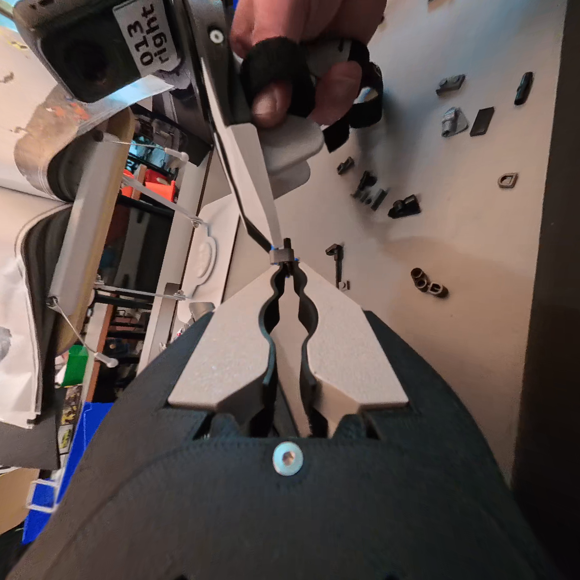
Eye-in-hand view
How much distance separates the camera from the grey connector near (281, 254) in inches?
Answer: 5.6 inches
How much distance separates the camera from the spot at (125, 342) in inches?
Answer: 80.5 inches
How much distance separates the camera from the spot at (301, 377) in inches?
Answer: 3.1 inches
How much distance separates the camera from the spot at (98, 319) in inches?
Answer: 58.3 inches
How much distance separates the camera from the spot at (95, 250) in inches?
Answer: 11.3 inches
